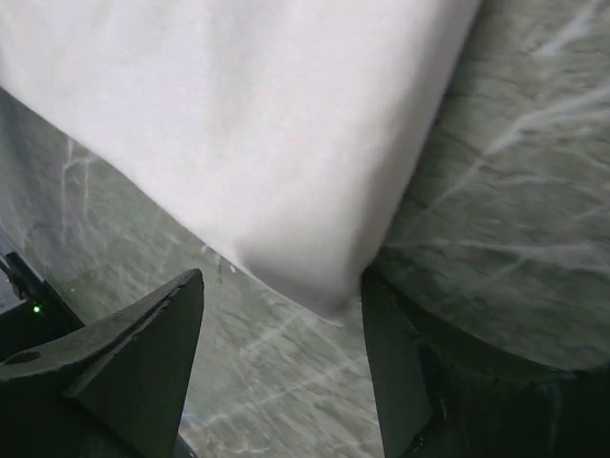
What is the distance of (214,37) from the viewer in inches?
5.06

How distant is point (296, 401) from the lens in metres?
0.221

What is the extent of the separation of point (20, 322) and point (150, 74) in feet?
1.399

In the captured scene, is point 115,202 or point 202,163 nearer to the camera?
point 202,163

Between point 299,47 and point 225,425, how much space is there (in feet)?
0.890

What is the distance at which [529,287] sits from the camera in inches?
4.52

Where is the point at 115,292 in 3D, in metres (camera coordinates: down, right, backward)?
(0.050, -0.150, -0.338)

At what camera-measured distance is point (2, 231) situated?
0.530 m

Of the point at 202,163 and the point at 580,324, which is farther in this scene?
the point at 202,163

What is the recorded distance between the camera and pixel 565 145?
0.313 feet

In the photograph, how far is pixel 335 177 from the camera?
0.371 ft

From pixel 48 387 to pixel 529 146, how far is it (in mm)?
105

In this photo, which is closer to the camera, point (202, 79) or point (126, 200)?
point (202, 79)

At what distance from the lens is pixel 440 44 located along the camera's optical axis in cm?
9.1

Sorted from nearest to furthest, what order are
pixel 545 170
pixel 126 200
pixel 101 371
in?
pixel 101 371, pixel 545 170, pixel 126 200

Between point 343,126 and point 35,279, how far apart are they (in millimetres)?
520

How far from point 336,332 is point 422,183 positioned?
3.11 inches

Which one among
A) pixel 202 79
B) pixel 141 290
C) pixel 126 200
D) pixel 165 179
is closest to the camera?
pixel 202 79

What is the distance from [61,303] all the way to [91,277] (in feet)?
0.484

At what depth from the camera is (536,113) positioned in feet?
0.316

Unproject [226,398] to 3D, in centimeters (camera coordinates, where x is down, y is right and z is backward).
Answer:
(10.9, -5.1, -27.8)

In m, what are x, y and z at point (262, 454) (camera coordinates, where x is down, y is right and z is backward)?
(0.146, -0.028, -0.279)

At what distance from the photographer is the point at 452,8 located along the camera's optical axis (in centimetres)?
8.8
